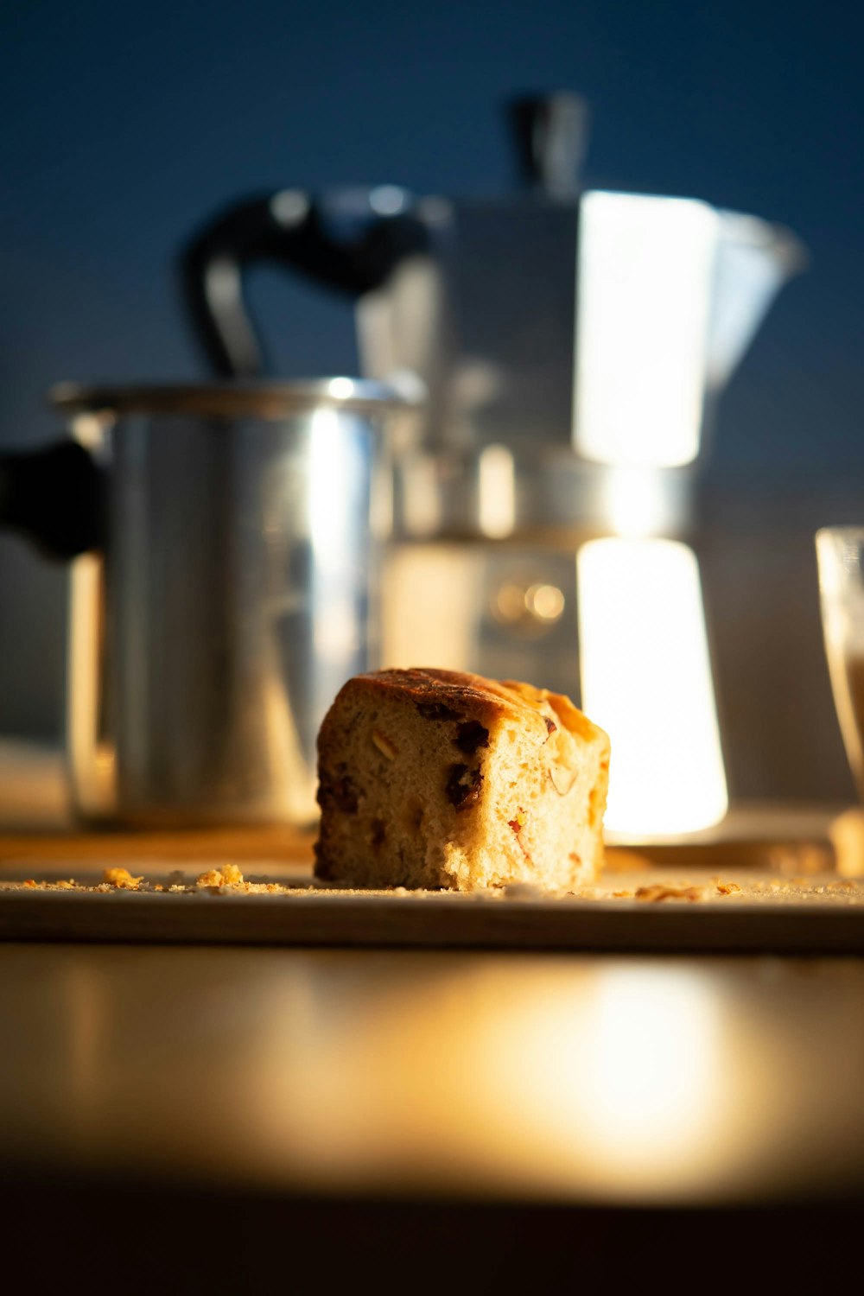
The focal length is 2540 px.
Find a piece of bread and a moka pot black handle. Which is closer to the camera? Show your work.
Piece of bread: at (457, 784), depth ≈ 45.7 cm
Moka pot black handle: at (298, 245), depth ≈ 64.5 cm
Depths: 45.7 < 64.5
Closer to the camera: piece of bread
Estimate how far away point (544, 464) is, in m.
0.654
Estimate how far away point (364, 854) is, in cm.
47.0
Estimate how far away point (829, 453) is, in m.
0.847
